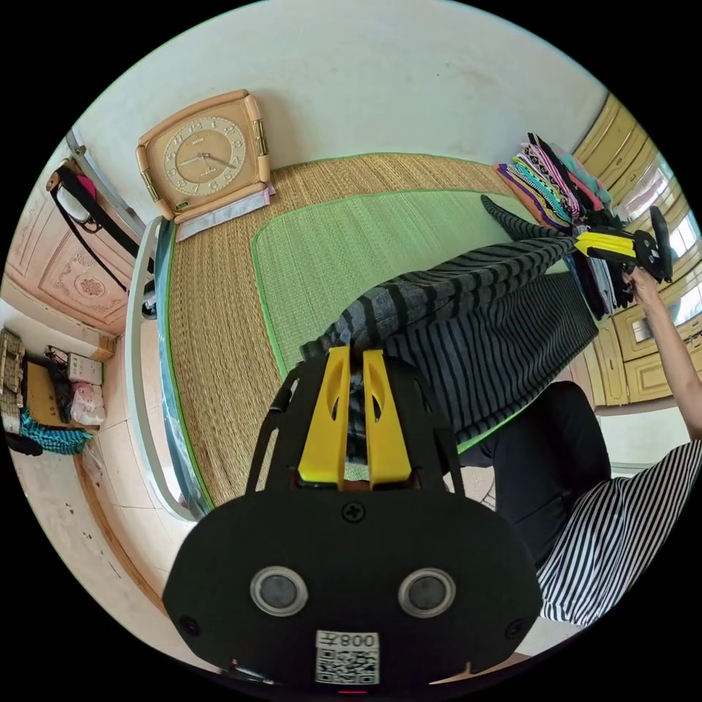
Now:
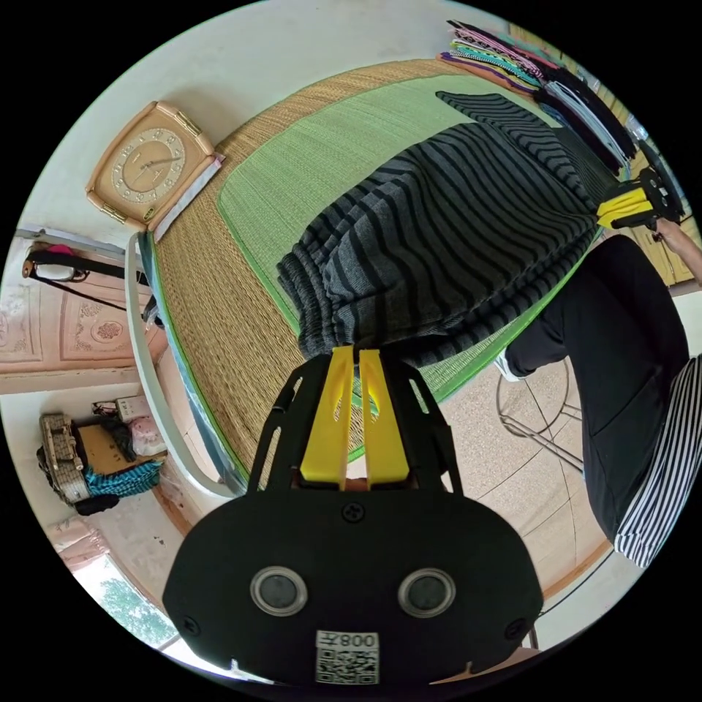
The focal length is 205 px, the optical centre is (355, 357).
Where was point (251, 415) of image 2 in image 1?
[231, 461]
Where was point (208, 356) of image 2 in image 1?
[201, 394]
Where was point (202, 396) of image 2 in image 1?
[185, 426]
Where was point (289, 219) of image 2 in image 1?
[315, 307]
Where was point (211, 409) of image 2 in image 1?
[191, 442]
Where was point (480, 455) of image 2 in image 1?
hidden
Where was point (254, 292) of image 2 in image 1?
[264, 360]
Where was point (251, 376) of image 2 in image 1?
[241, 430]
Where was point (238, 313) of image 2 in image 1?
[243, 370]
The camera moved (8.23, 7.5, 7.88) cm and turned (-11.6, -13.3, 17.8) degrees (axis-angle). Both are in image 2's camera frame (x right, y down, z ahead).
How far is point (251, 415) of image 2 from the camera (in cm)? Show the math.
In image 1: (231, 461)
Lens distortion: too large to triangulate
Estimated depth ~ 30.8 cm
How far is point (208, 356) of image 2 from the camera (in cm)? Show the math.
In image 1: (201, 394)
Lens distortion: too large to triangulate
Estimated depth ~ 32.5 cm
